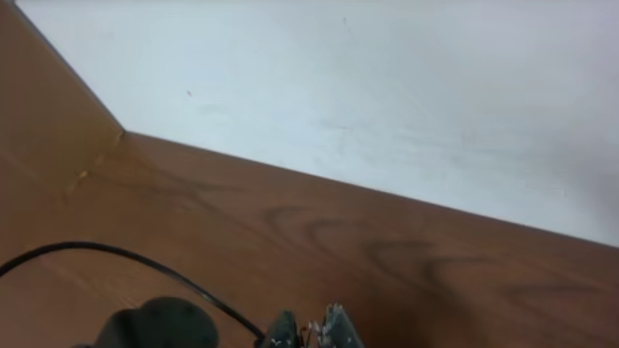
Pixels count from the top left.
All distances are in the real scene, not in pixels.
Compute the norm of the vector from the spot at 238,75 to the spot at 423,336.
Around 45.4 centimetres.
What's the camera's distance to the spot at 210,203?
It's roughly 83.8 centimetres from the lens.
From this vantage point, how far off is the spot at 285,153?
79.0 centimetres.
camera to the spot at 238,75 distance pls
Depth: 66.7 centimetres.
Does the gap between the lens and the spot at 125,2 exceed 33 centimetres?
Yes.
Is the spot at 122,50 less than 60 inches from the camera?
Yes.
